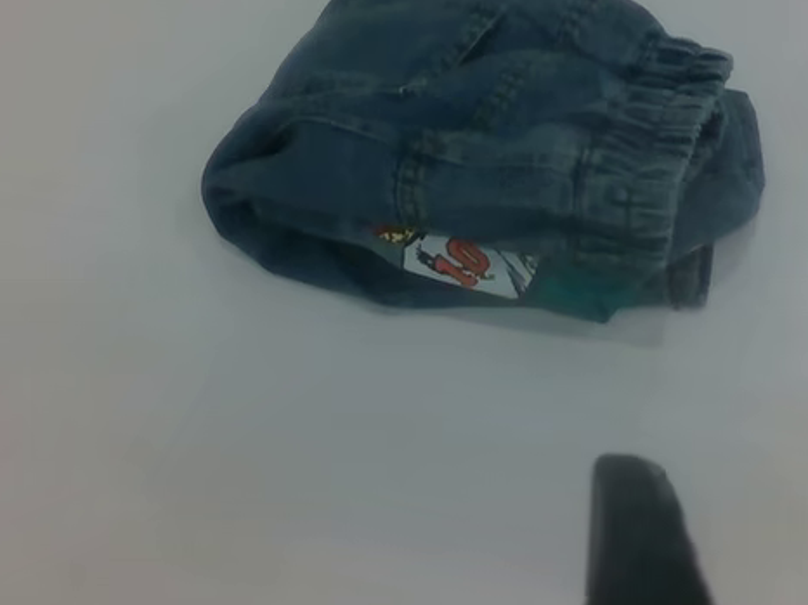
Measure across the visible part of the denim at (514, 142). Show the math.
Real size: about 26.7 cm
Edge pixels: (236, 123), (761, 159)
Apparent size = sqrt((761 - 236)^2 + (159 - 123)^2) = 526 px
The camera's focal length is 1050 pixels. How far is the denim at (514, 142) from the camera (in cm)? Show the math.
Distance = focal length * real size / apparent size = 1050 * 26.7 / 526 = 53.3 cm
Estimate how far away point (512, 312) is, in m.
0.517
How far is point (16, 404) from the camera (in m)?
0.488
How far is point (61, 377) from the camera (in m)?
0.498
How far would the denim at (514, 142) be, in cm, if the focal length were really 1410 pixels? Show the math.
Distance = focal length * real size / apparent size = 1410 * 26.7 / 526 = 71.6 cm
